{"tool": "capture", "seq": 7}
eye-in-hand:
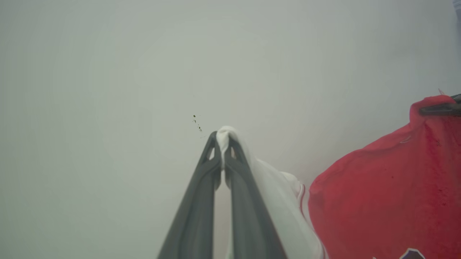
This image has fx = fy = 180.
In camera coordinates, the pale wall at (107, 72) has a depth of 33.6 centimeters.
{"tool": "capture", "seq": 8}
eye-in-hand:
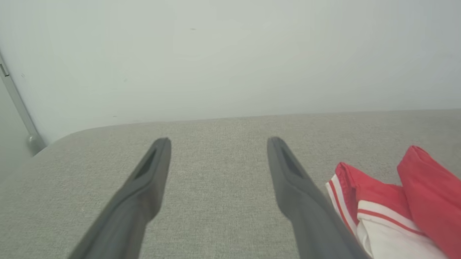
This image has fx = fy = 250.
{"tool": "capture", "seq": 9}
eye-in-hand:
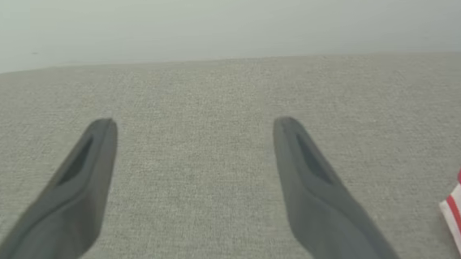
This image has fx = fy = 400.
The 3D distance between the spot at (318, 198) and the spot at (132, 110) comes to 30.0 centimeters.
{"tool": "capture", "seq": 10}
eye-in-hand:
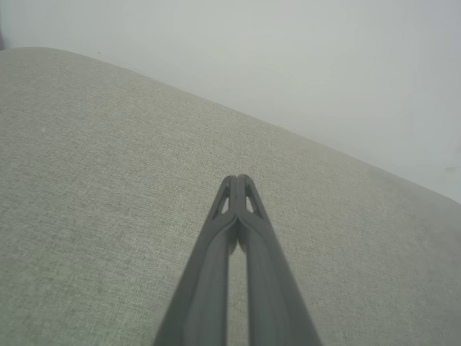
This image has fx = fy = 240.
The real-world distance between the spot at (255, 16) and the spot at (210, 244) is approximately 60.4 centimeters.
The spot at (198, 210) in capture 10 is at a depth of 23.5 centimeters.
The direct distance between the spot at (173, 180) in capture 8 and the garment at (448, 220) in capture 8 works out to 28.0 centimeters.
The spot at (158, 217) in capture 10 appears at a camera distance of 21.6 centimeters.
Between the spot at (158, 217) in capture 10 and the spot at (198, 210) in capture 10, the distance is 3.8 centimeters.
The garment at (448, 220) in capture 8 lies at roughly 18.0 centimeters from the camera.
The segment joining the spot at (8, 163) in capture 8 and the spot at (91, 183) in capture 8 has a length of 55.9 centimeters.
